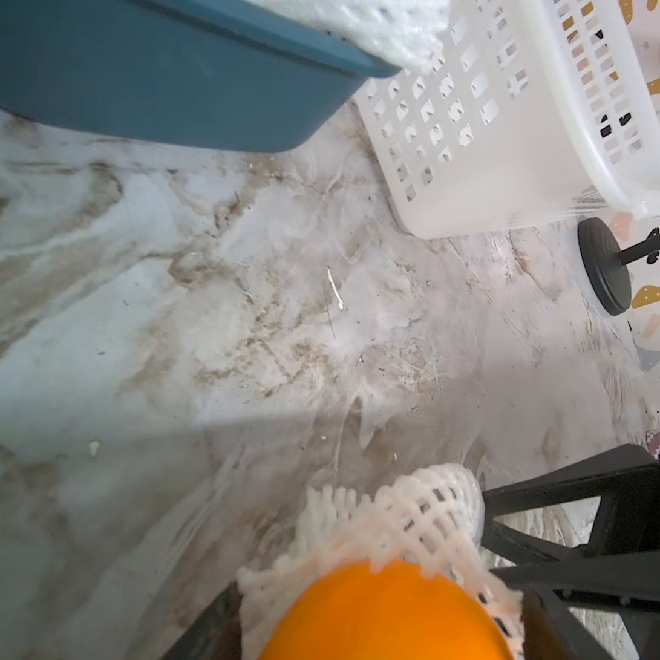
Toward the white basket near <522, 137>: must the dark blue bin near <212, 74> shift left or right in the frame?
right

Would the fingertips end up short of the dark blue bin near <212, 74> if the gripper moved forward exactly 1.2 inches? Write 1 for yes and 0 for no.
1

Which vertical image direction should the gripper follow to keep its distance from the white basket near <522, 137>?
down

